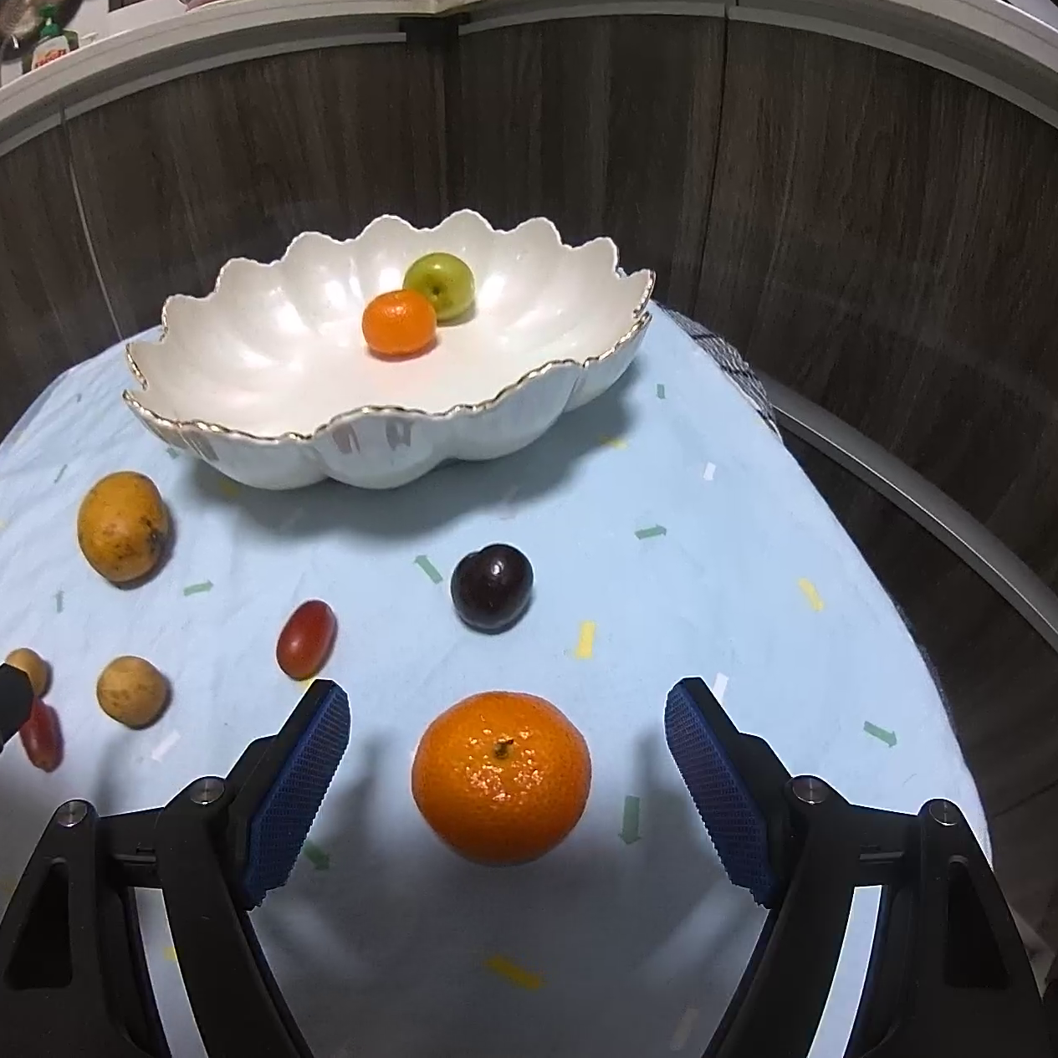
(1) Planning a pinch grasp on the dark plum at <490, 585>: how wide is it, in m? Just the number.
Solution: 0.03
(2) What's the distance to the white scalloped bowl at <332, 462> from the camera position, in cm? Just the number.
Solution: 17
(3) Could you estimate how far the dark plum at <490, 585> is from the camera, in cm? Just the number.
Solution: 16
